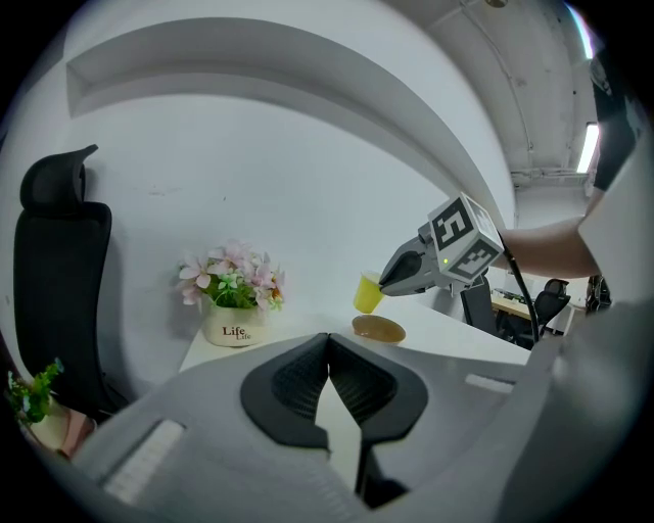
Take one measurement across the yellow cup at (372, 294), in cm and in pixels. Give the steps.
Physical size ~ 5.4 cm
Edges: (357, 290), (384, 297)
Size in pixels = sqrt((384 - 357)**2 + (297 - 290)**2) = 28 px
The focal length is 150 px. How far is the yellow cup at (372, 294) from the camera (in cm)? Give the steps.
Depth = focal length * physical size / size in pixels = 150 * 5.4 / 28 = 28.9 cm
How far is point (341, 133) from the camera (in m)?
0.39
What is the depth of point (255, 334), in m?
0.26
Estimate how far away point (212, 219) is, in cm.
29.7
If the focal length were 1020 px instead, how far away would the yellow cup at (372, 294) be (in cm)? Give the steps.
Depth = focal length * physical size / size in pixels = 1020 * 5.4 / 28 = 196.7 cm
